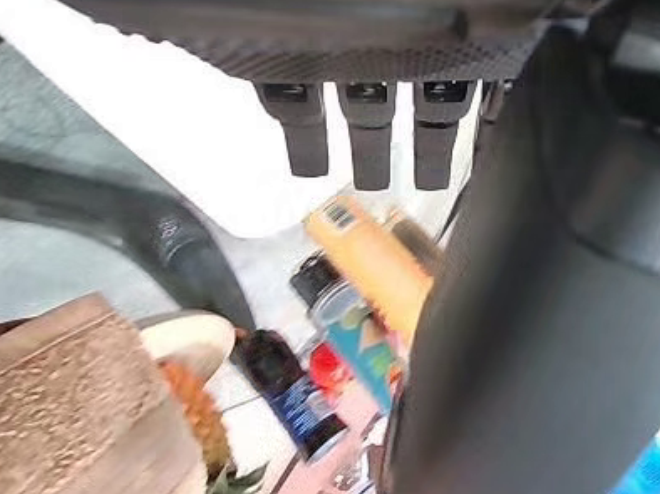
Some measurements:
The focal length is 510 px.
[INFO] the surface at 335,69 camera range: 3 inches
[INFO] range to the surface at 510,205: 2 inches
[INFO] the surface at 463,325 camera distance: 3 inches
